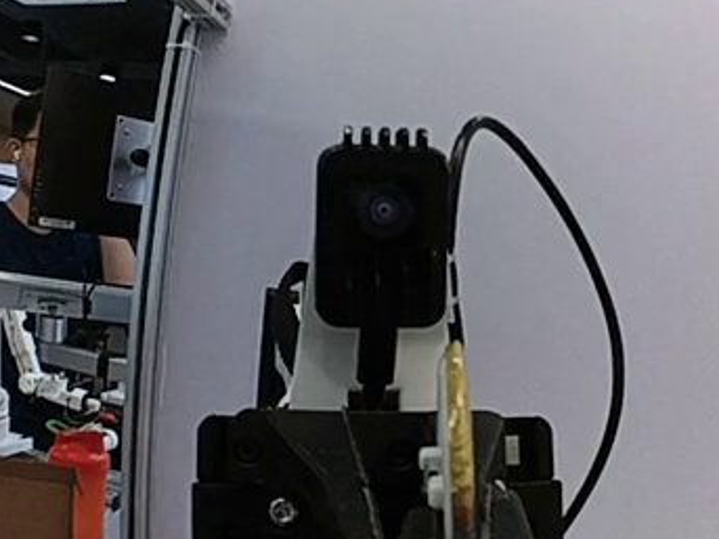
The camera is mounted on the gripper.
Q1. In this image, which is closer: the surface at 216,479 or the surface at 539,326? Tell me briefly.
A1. The surface at 216,479 is in front.

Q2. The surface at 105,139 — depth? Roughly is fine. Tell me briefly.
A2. Depth: 90 centimetres.

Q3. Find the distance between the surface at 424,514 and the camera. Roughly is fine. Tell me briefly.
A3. Roughly 9 centimetres from the viewpoint.

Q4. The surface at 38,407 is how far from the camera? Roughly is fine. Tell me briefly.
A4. About 123 centimetres from the camera.

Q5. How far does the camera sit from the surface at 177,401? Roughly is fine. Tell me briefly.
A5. Around 77 centimetres.

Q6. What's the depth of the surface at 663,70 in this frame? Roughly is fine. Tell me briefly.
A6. Around 69 centimetres.

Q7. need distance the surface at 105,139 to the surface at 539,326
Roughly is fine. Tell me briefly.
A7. Looks like 59 centimetres.

